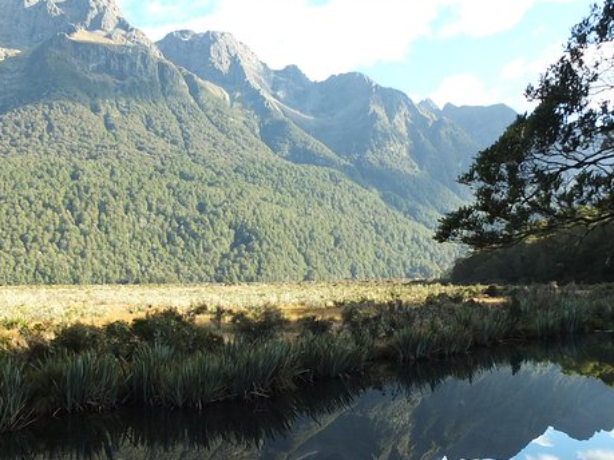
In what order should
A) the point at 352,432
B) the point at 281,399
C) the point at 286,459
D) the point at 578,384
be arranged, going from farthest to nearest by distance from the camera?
the point at 578,384, the point at 281,399, the point at 352,432, the point at 286,459

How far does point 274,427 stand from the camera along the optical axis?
8.69 meters

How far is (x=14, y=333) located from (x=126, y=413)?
11.8m

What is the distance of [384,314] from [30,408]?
550 inches

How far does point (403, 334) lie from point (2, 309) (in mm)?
25401

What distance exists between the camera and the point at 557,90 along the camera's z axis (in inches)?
488

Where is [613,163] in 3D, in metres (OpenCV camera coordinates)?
(6.89, -1.47, 12.66)

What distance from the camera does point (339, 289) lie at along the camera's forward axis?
200ft

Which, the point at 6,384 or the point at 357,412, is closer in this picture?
the point at 6,384

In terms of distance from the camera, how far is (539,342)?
18424 millimetres

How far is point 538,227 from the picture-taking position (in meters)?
13.1

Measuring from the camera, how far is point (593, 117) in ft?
39.3

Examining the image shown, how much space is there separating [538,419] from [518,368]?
4086mm

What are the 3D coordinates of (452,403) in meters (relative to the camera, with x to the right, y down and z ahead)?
(2.90, 3.47, 10.72)

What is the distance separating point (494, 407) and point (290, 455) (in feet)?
16.4

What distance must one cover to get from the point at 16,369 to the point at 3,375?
0.24 m

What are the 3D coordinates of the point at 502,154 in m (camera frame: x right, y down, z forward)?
(4.62, -1.78, 13.17)

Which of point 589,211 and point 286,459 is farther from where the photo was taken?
point 589,211

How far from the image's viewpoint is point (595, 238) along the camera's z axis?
45199 millimetres

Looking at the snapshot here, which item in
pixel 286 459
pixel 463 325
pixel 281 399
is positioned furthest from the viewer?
pixel 463 325

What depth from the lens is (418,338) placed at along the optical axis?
48.9 ft

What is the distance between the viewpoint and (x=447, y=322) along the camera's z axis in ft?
57.2

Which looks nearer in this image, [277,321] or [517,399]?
[517,399]
